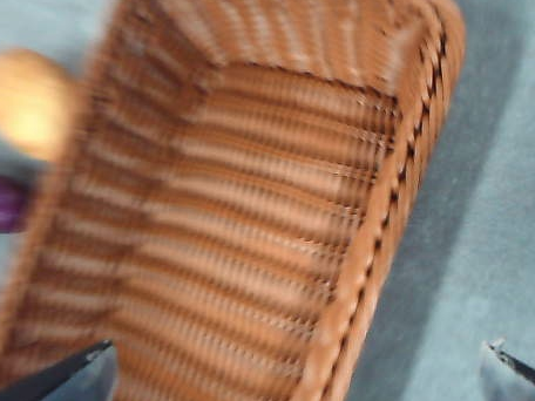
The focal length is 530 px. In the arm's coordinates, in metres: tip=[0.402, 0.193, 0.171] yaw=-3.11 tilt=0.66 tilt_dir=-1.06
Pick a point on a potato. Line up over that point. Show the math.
Potato: at (25, 102)
Where the gripper would land: (404, 361)
Gap right in the image: about -0.205 m
Gap up in the image: about 0.145 m
Image right, in the arm's axes = (cos(yaw), sin(yaw)) = (cos(-3.11), sin(-3.11)) = (-1.000, -0.032)
Image up, in the arm's axes = (-sin(yaw), cos(yaw)) = (0.032, -1.000)
Move = gap right * image right + gap up * image up = -0.205 * (-1.000, -0.032) + 0.145 * (0.032, -1.000) = (0.210, -0.138) m
Goal = tip + move = (0.402, 0.193) + (0.210, -0.138) = (0.612, 0.055) m
Distance to move = sqrt(0.210^2 + (-0.138)^2) = 0.251 m
Lined up before the move (within 0.02 m)? 0.251 >= 0.02, so no
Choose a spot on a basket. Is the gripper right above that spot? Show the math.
Basket: at (243, 257)
Where the gripper would land: (404, 361)
Gap right in the image: about -0.089 m
Gap up in the image: about 0.057 m
Image right, in the arm's axes = (cos(yaw), sin(yaw)) = (cos(-3.11), sin(-3.11)) = (-1.000, -0.032)
Image up, in the arm's axes = (-sin(yaw), cos(yaw)) = (0.032, -1.000)
Move = gap right * image right + gap up * image up = -0.089 * (-1.000, -0.032) + 0.057 * (0.032, -1.000) = (0.091, -0.054) m
Goal = tip + move = (0.402, 0.193) + (0.091, -0.054) = (0.493, 0.139) m
Distance to move = sqrt(0.091^2 + (-0.054)^2) = 0.106 m
Lined up (within 0.02 m)? 0.106 >= 0.02, so no
